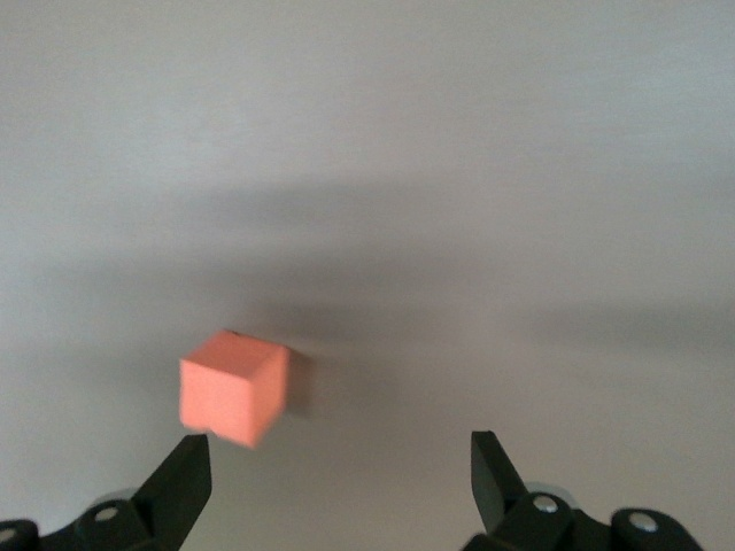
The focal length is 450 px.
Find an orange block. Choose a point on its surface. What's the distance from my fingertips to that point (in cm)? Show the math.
Where the fingertips would meet: at (341, 439), depth ~ 16.4 cm
Orange block: at (233, 387), depth ~ 32.0 cm
Forward = object depth - fingertip depth = 32.0 - 16.4 = 15.6 cm
Right of the fingertips ~ -8.8 cm
Down from the fingertips ~ 2.0 cm
Total distance = sqrt(forward**2 + right**2 + down**2) = sqrt(15.6**2 + (-8.8)**2 + 2.0**2) = 18.0 cm
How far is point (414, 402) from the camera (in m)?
0.372
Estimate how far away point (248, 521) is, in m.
0.456
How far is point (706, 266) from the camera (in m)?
0.286
